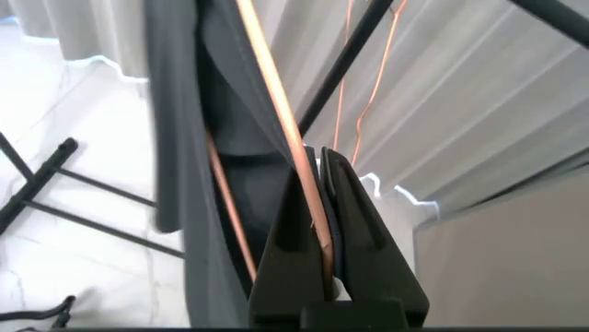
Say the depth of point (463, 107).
1034 mm

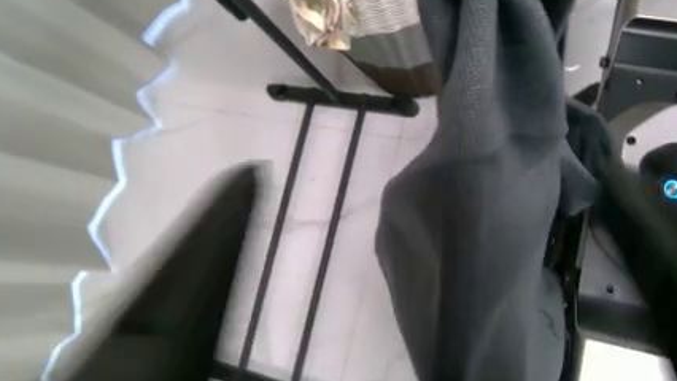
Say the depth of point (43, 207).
1322 mm

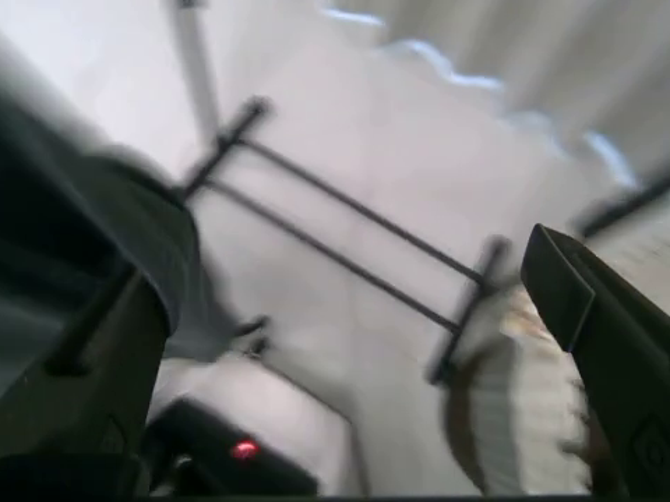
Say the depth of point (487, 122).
1244 mm

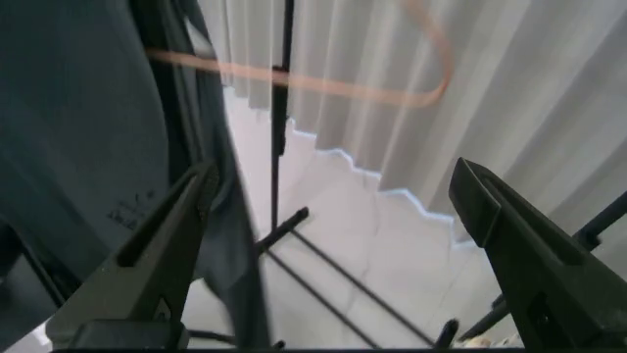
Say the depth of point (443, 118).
1227 mm

